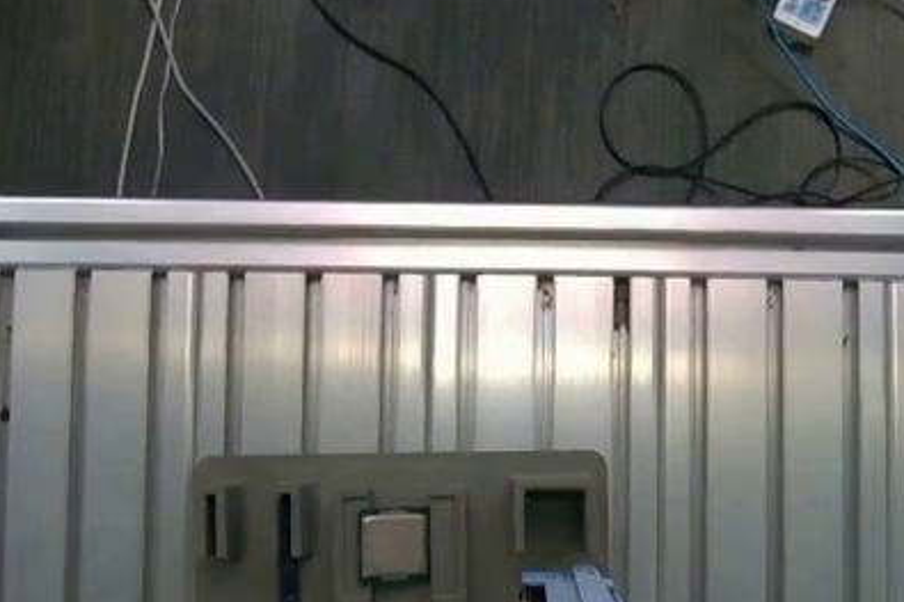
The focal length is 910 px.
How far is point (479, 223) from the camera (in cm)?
47.1
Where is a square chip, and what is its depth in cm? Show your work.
Pixel: (397, 541)
Edges: (394, 511), (394, 580)
Apparent size = 580 - 511 = 69 px
Actual size ≈ 3.4 cm
Depth = focal length * actual size / apparent size = 910 * 3.4 / 69 = 44.8 cm
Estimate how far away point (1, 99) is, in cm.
133.0
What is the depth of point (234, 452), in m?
0.47
